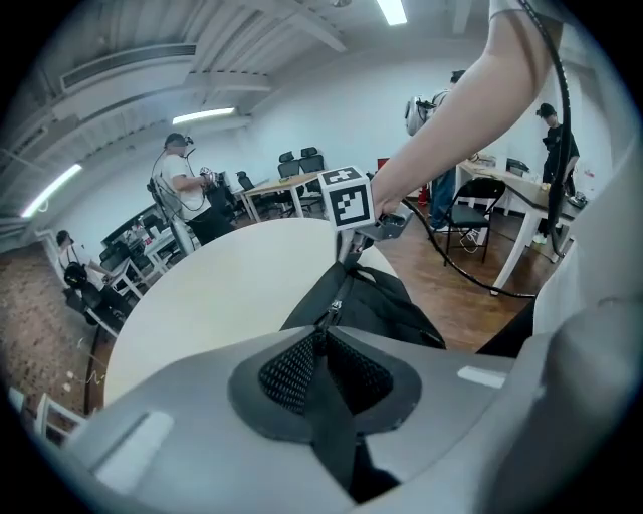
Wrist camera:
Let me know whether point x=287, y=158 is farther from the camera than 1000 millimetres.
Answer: Yes.
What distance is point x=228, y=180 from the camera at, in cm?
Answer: 354.8 centimetres from the camera.
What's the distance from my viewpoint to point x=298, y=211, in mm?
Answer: About 1894 millimetres from the camera.
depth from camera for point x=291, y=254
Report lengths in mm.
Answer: Close to 470 millimetres.
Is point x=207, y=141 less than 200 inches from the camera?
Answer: Yes.
